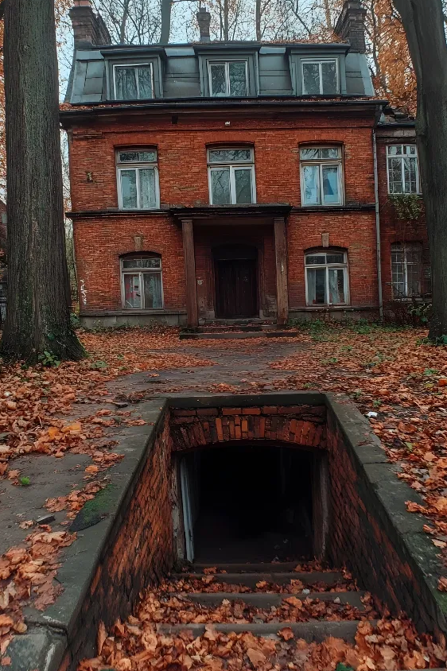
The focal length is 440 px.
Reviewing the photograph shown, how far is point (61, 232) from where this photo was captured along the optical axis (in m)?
7.40

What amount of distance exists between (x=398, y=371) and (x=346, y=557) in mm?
3221

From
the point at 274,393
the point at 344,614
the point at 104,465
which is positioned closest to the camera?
the point at 344,614

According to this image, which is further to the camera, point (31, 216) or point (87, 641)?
point (31, 216)

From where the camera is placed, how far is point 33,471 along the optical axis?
325 cm

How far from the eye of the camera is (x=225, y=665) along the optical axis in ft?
6.30

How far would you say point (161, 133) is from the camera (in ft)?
49.3

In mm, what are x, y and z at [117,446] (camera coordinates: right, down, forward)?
(-878, 919, 3576)

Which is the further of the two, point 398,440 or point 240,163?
point 240,163

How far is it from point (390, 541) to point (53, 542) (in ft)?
6.27

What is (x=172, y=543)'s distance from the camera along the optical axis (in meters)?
4.65

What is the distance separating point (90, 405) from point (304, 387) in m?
2.52

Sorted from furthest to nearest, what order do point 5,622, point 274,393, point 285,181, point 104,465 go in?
point 285,181 > point 274,393 > point 104,465 > point 5,622

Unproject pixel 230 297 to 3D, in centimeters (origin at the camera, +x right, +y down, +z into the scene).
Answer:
(26, -141, 1643)

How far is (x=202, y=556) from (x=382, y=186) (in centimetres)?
1436

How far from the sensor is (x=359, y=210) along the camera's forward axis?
1540 cm

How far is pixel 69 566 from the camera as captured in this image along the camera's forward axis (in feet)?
6.68

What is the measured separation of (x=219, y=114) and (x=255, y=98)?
137 centimetres

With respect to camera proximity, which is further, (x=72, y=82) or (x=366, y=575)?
(x=72, y=82)

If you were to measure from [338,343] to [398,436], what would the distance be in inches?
273

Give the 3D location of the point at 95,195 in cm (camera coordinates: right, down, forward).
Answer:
(-438, -478, 1506)

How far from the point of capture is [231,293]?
1642 cm

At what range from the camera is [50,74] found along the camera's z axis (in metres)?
7.34
